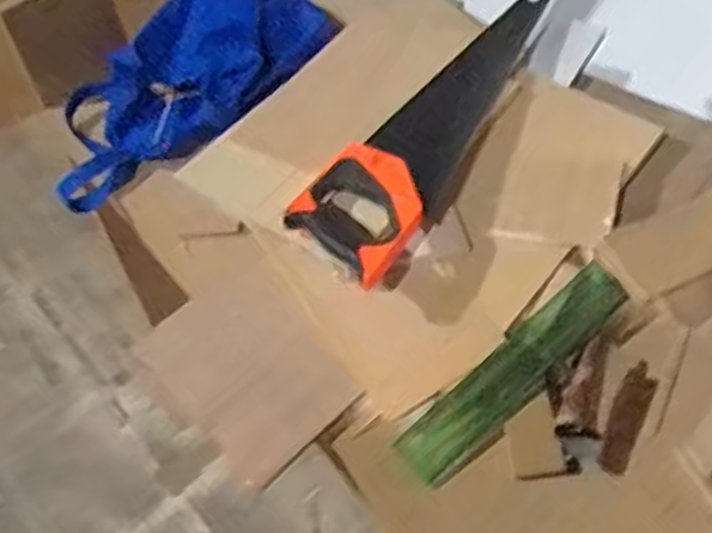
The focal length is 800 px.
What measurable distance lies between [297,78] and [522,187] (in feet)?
0.858

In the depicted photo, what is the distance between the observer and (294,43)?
0.863 m

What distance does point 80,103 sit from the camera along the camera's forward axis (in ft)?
2.916

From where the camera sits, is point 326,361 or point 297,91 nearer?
point 326,361

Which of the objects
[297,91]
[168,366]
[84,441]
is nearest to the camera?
[168,366]

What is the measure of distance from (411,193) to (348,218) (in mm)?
63

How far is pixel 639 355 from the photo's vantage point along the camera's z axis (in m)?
0.701

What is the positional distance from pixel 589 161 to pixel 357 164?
0.238 metres

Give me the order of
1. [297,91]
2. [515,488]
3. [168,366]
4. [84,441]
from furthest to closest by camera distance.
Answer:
[84,441] → [297,91] → [168,366] → [515,488]

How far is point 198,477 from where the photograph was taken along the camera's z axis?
149.9 cm

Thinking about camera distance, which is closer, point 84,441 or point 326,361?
point 326,361

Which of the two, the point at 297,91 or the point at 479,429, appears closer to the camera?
the point at 479,429

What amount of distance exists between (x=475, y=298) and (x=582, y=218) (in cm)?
13.6

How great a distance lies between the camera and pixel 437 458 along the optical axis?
67.4cm

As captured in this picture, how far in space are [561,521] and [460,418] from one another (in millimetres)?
112

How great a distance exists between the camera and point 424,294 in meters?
0.725

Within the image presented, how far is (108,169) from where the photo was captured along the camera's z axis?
2.745ft

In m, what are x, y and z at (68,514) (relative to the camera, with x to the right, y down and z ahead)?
(-0.527, 0.454, 1.515)

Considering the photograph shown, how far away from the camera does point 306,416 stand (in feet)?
2.335

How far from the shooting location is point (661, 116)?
2.750 ft

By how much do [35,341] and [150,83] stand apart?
928 millimetres

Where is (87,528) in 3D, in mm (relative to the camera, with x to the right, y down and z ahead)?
(-491, 480, 1514)

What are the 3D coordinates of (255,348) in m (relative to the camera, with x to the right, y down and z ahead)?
(-0.088, 0.071, 0.712)
